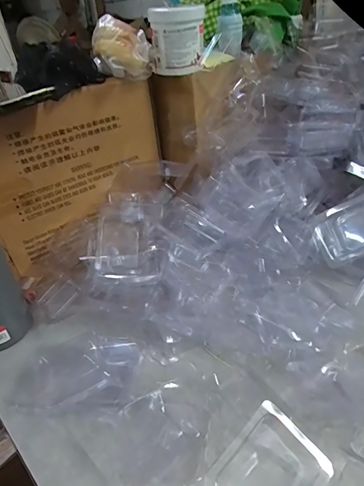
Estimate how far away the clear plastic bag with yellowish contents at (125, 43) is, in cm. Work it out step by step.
Edges: (115, 18), (115, 77)
Physical span ≈ 8.0 cm
Span in the image = 77 - 18 = 59 px
Focal length ≈ 330 px
Depth = focal length · physical span / span in the image = 330 · 8.0 / 59 = 44.7 cm
